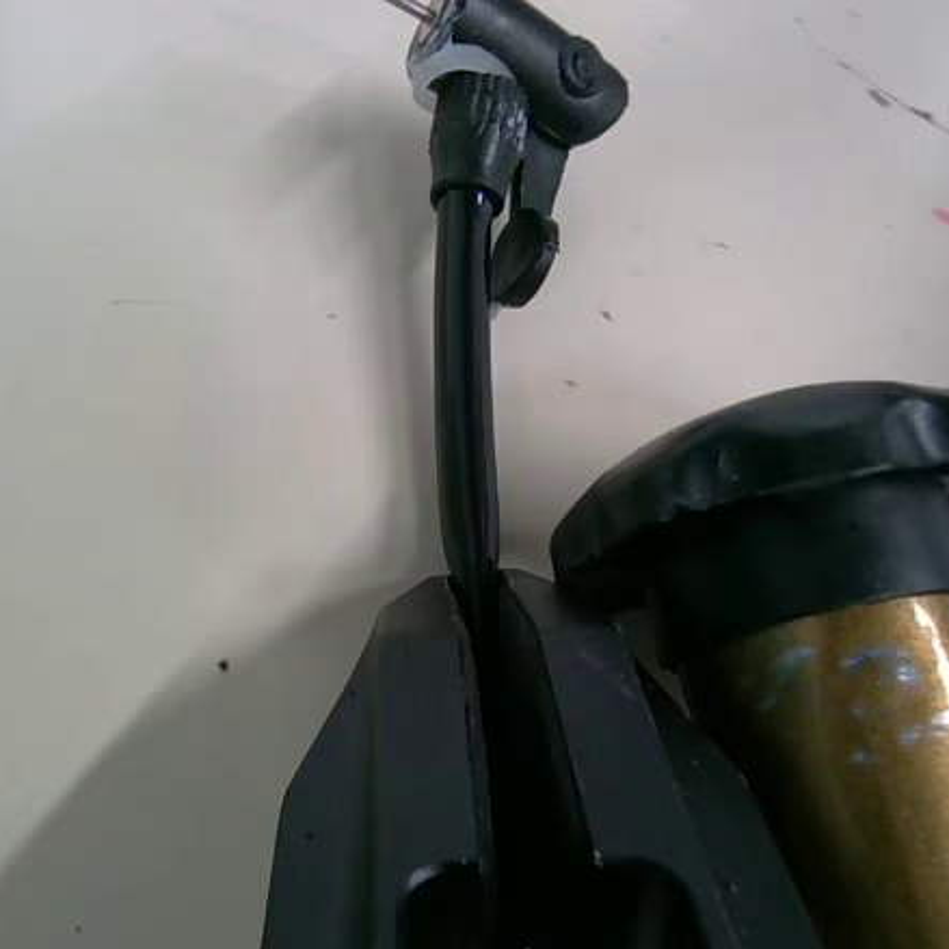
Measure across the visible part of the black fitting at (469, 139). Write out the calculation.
Real span ≈ 1.2 cm
Edge pixels: (431, 137), (523, 144)
Apparent span = √((523 − 431)² + (144 − 137)²) = 92 px
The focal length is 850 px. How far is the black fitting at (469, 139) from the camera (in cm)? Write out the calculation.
Distance from the camera = focal length × real span ÷ apparent span = 850 × 1.2 ÷ 92 = 11.1 cm
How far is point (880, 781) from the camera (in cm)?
7.0
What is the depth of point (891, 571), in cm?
7.4
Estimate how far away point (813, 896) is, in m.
0.07
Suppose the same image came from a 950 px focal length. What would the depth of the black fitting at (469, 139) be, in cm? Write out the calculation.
Distance from the camera = focal length × real span ÷ apparent span = 950 × 1.2 ÷ 92 = 12.4 cm
